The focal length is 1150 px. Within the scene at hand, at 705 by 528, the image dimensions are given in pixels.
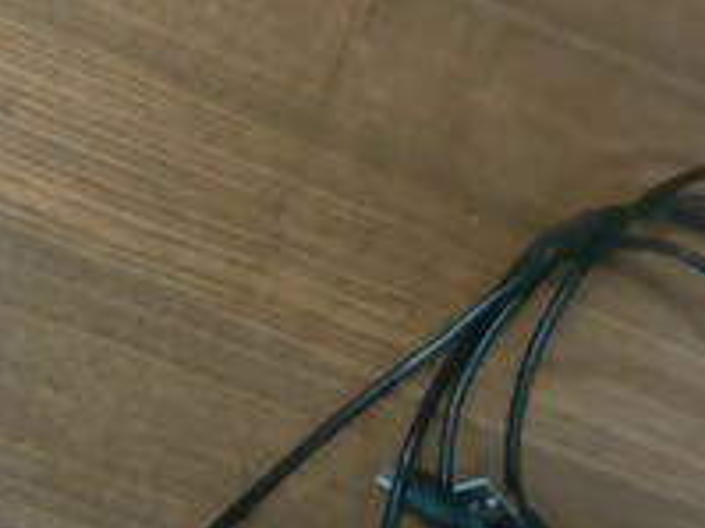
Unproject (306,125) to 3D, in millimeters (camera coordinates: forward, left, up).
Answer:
(307, 13, 35)

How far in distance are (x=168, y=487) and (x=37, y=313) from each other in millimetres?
54

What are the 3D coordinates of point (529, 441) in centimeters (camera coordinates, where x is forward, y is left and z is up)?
(32.2, -4.5, -4.7)

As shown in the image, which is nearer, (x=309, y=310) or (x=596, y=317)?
(x=309, y=310)

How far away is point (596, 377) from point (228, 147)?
118 mm

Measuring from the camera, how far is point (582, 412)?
33.0cm

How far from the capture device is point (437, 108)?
32.2 centimetres

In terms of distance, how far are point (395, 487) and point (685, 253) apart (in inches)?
4.17

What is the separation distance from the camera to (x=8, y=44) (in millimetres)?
277

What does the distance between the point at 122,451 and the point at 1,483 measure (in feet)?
0.101

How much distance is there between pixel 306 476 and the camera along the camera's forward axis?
29.6 centimetres

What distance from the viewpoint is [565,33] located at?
34.0 centimetres

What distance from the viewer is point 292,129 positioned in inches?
12.01

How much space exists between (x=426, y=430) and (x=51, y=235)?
0.110m

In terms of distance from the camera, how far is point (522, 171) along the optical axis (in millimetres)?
330

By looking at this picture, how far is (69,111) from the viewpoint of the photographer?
282mm

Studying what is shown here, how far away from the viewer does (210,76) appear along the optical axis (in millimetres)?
298

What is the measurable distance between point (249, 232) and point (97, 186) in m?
0.041

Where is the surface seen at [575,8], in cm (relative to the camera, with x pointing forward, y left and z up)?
(34.2, -5.7, 6.8)
